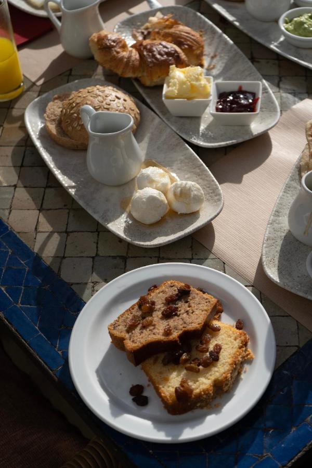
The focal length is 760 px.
Query: Point <42, 54> and the white round plate at <120, 374>: which one is nearer to the camera?
Result: the white round plate at <120, 374>
Query: From the golden croissant crust at <149, 50>, how far is the stone serving platter at <121, 195> (mm)? No need to be exact.
Result: 218 mm
Query: ok so the stone serving platter at <121, 195> and the golden cake crust at <206, 376>, which one is further away from the camera in this shot
Result: the stone serving platter
Query: At what distance from the camera does the golden croissant crust at <149, 50> appear (mm)? No need to be exact.
Result: 963 mm
Query: What's the camera's distance to the white ceramic pitcher at <111, 146> (mm)? No need to be exact.
Result: 839 mm
Query: distance from the golden cake crust at <206, 376> to the white round plate at <120, 374> (mm)? No need to be exact.
Result: 84 mm
